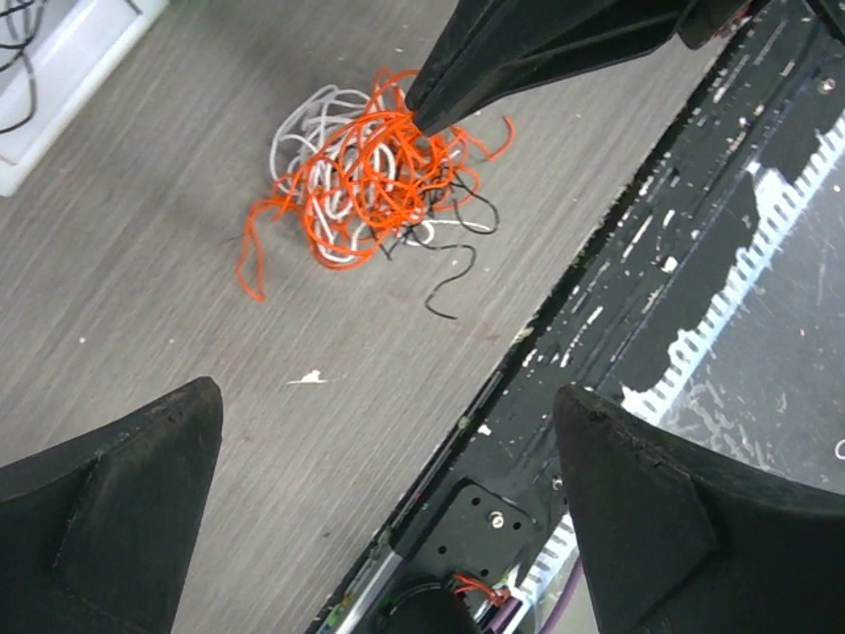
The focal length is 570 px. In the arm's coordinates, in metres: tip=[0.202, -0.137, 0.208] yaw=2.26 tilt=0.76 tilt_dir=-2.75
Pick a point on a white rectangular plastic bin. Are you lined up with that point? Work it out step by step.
White rectangular plastic bin: at (89, 32)
Where the gripper would land if lowered straight down: (298, 302)
Gap right in the image ~ -0.093 m
Gap up in the image ~ 0.127 m
Image right, in the arm's axes = (cos(yaw), sin(yaw)) = (cos(2.26), sin(2.26)) = (-0.636, 0.772)
Image up, in the arm's axes = (-sin(yaw), cos(yaw)) = (-0.772, -0.636)
Move = gap right * image right + gap up * image up = -0.093 * (-0.636, 0.772) + 0.127 * (-0.772, -0.636) = (-0.039, -0.153) m
Target = tip + move = (0.202, -0.137) + (-0.039, -0.153) = (0.163, -0.290) m
Distance to move = sqrt((-0.039)**2 + (-0.153)**2) = 0.158 m
Lined up (within 0.02 m)? 0.158 >= 0.02, so no
